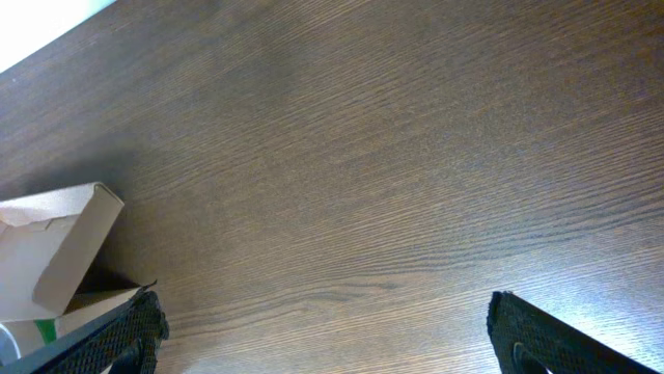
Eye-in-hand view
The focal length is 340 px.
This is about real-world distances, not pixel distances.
Q: I'd like to know the distance between point [390, 277] and point [215, 78]. No need to be exact. Don't use digits.
A: two hundred ninety-one millimetres
Q: Tell me the distance from the viewpoint to point [497, 28]. No need to be exact. Don't use digits.
A: three hundred eight millimetres
Q: From where this photo was taken, how far away is point [566, 174]? No need to be exact. Don't use digits.
A: two hundred ninety-five millimetres
Q: Say which is nearer to the lens: point [215, 78] or point [536, 133].
A: point [536, 133]
